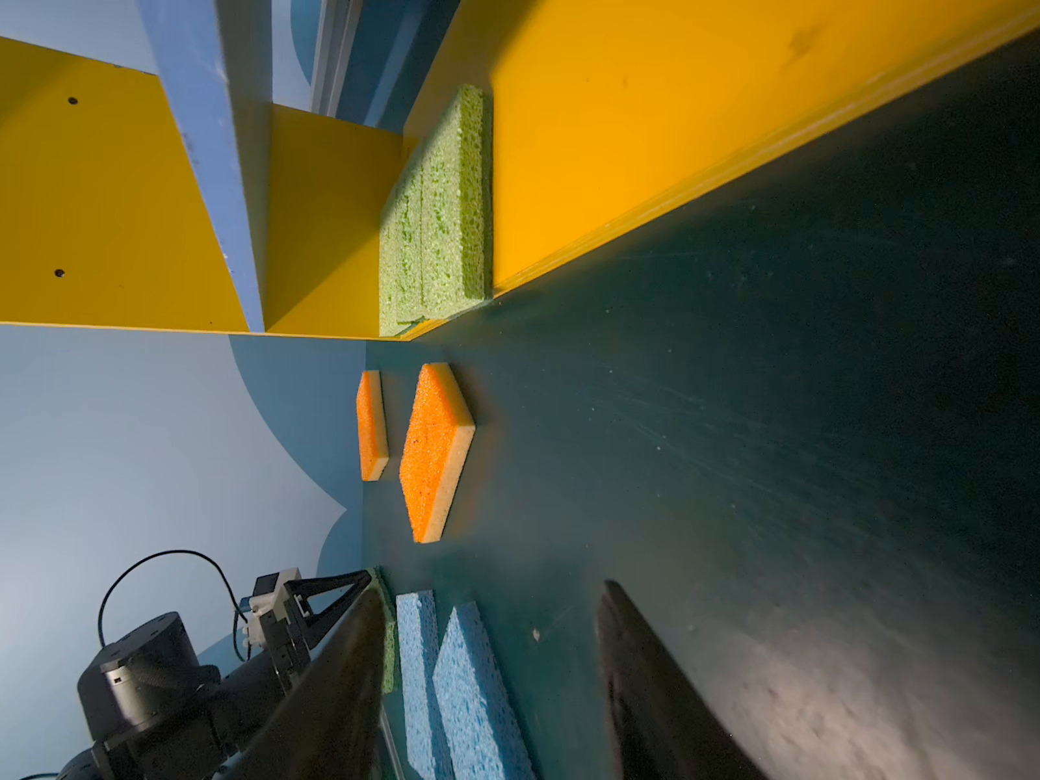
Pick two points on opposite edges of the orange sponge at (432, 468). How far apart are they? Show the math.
Real size ≈ 12.6 cm
Opposite edges: (417, 541), (453, 374)
Apparent size = √((453 - 417)² + (541 - 374)²) = 171 px
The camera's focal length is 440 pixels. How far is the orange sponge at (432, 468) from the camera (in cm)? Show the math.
Distance = focal length · real size / apparent size = 440 · 12.6 / 171 = 32.4 cm
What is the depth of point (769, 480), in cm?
11.9
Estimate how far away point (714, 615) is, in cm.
13.3
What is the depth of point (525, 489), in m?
0.234
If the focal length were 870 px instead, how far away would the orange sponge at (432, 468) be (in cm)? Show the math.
Distance = focal length · real size / apparent size = 870 · 12.6 / 171 = 64.1 cm
